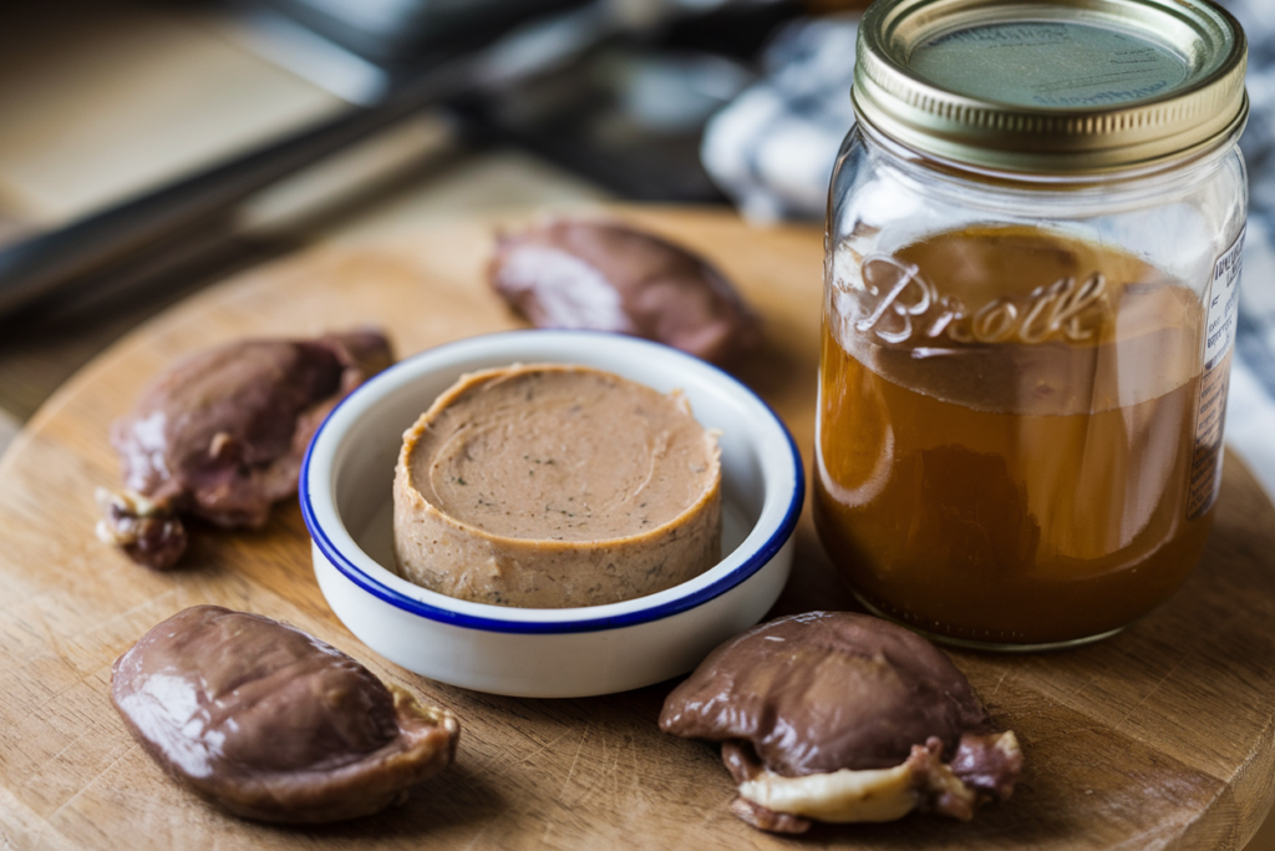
(1) Guess the length of the jar measurement label. In m, please. A rough figure will do. Digits only.
Solution: 0.05
(2) How long do you think the blue rim on ramekin at pixel (573, 624) is, in m? A rough figure will do. Digits only.
Solution: 0.09
(3) What would you say the width of the smooth pâté surface at pixel (555, 489) is, in m? A rough figure will do. Digits only.
Solution: 0.06
(4) Before the grasp: does the white ceramic ramekin at pixel (548, 633) fit within a 0.05 m grip aperture? Answer yes or no.
Solution: no
